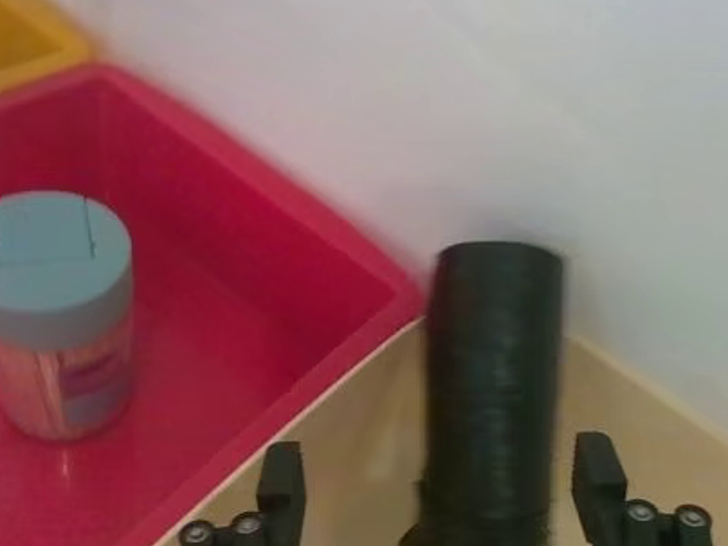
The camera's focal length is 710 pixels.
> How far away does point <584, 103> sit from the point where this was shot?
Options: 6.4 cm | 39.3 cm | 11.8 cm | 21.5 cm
21.5 cm
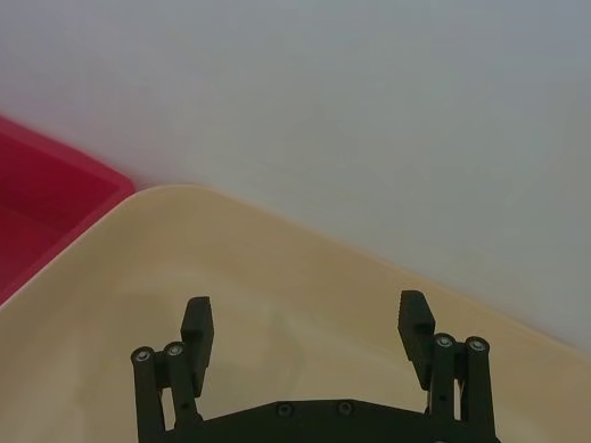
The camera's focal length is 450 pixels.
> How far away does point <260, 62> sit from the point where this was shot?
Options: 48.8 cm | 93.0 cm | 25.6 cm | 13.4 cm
25.6 cm
